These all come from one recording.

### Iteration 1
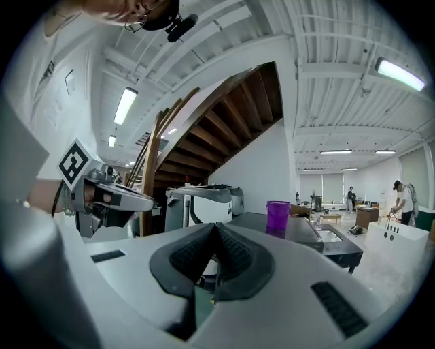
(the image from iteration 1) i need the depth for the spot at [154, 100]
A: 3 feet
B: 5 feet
B
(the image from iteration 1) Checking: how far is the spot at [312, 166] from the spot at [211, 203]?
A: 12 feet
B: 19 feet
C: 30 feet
B

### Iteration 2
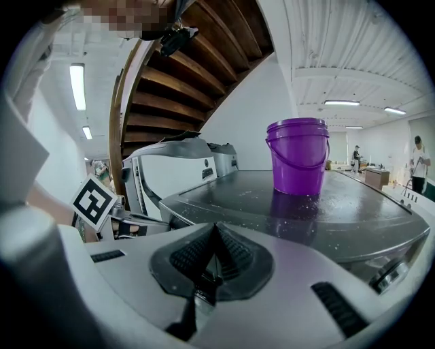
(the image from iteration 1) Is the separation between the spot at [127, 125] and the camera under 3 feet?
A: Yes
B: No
B
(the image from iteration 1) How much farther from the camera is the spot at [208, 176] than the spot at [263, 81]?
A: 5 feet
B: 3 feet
A
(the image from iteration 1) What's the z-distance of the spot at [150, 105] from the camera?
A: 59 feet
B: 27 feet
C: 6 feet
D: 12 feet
C
